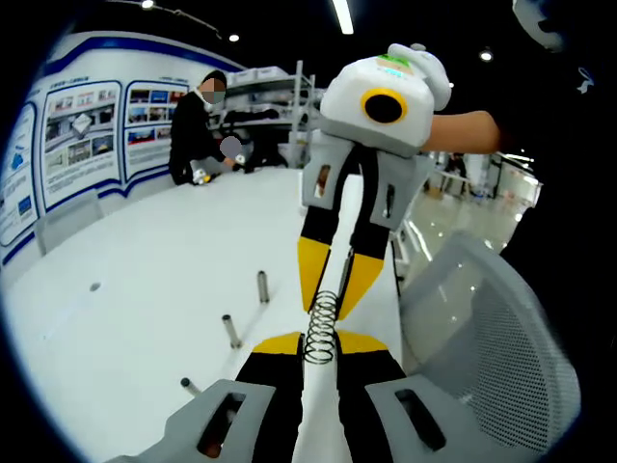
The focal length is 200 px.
**How far are the spot at (218, 300) and the spot at (230, 171) from each other? Report lengths in meters.**
1.436 m

**The spot at (211, 198) and the spot at (290, 159): distance? Report lengths in meters.**
About 1.524 m.

**Estimate the camera's range to the spot at (211, 198). Report lengths in meters.**
It's about 0.813 m away.

**Out of the spot at (399, 91) and the spot at (230, 171), which is closer in?**
The spot at (399, 91) is in front.

**What distance separates the spot at (379, 206) from the spot at (228, 105)? Report lengths in meters.**
I get 3.360 m.

